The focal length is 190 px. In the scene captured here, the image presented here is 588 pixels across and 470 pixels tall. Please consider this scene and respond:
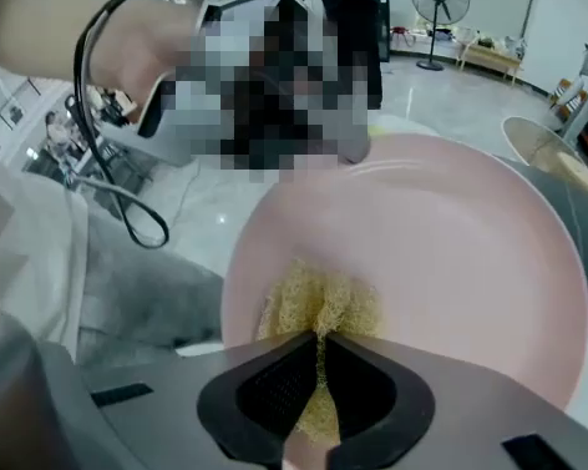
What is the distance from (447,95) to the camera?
1256 mm

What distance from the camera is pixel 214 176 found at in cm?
165.6

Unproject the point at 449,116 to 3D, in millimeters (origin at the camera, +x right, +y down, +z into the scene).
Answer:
(1281, -1046, 1120)

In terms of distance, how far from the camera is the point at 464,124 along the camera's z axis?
1041mm

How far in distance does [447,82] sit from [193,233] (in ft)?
9.98

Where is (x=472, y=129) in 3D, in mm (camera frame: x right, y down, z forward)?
(1410, -893, 993)

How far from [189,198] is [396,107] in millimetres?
2017

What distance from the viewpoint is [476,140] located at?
937 mm

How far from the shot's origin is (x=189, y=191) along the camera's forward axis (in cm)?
168.7

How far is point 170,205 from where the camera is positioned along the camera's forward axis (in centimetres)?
171.3

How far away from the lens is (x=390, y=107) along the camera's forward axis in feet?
4.42

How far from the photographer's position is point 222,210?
1.43 m
